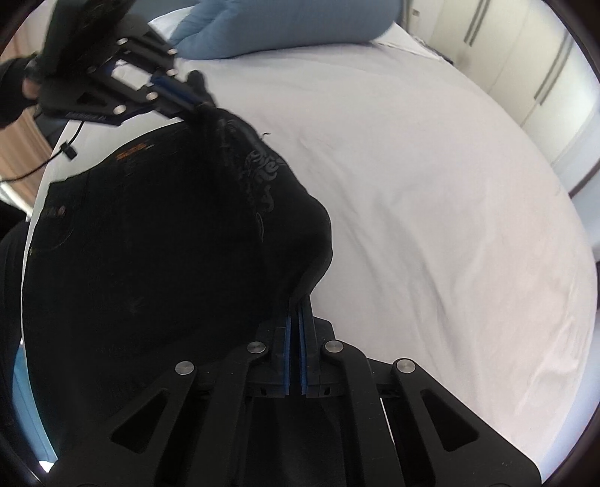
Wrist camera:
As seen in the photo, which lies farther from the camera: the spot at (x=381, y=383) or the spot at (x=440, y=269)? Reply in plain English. Out of the spot at (x=381, y=383) and the spot at (x=440, y=269), the one further from the camera is the spot at (x=440, y=269).
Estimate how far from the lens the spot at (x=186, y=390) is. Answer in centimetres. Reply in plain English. Seen from the camera, the spot at (x=186, y=390) lies at a depth of 5.6 centimetres.
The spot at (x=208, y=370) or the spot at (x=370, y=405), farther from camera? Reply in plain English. Given the spot at (x=208, y=370) and the spot at (x=370, y=405), the farther one from the lens is the spot at (x=208, y=370).
